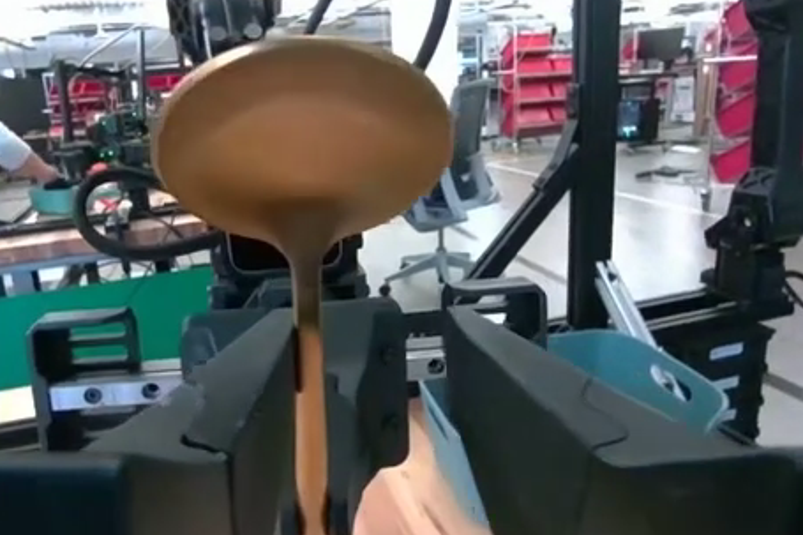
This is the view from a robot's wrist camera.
Q: Operator check: the gold spoon located at x=302, y=140 left or right of TCP? Tell me briefly.
A: Should be left.
Q: Which way, up or down in its own camera frame, should the end effector shift to point directly at the gold spoon located at x=302, y=140? Tell me briefly.
A: Up, in the camera frame.
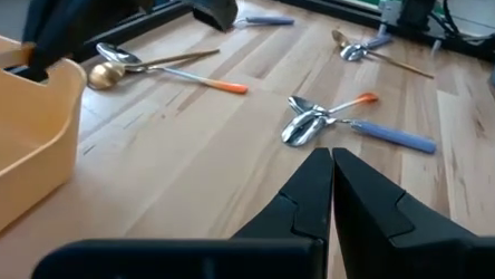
Q: Operator check: the yellow bin located at x=9, y=115 left or right of TCP? Tell me briefly.
A: Should be left.
